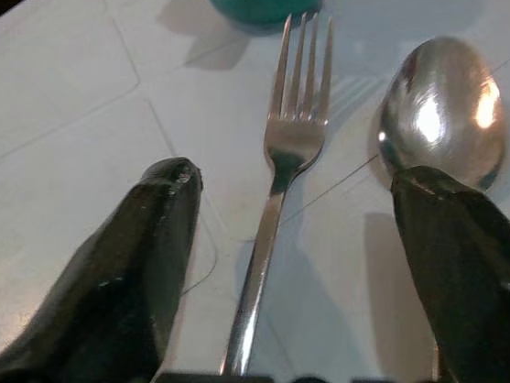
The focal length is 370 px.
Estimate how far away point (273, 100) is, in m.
0.156
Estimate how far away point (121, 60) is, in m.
0.196
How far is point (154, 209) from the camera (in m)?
0.072
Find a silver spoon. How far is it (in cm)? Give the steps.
Pixel: (439, 117)
Endpoints: (385, 97), (503, 120)
Apparent span = sqrt((503 - 385)**2 + (120 - 97)**2) = 120 px
Physical span ~ 3.8 cm
Distance from the camera = focal length * physical span / apparent span = 370 * 3.8 / 120 = 11.7 cm
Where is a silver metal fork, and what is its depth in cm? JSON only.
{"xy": [277, 164], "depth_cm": 13.2}
